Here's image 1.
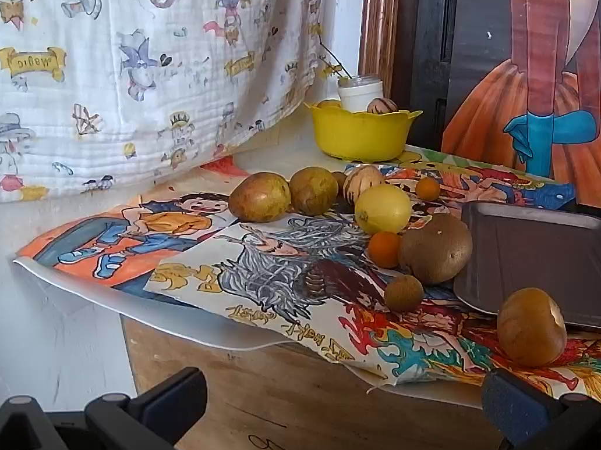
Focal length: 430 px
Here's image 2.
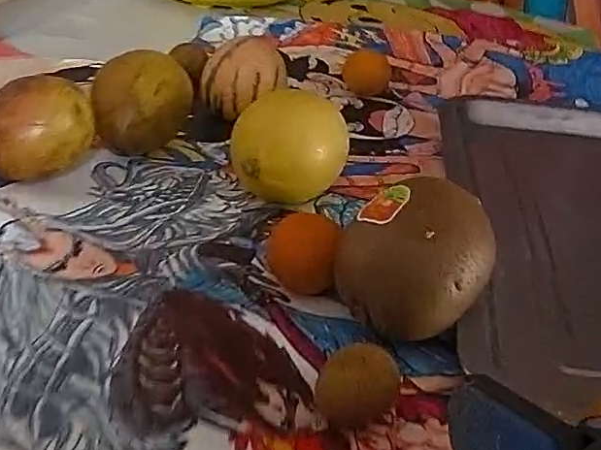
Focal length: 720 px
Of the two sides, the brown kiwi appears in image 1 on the right.
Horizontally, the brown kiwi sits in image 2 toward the right.
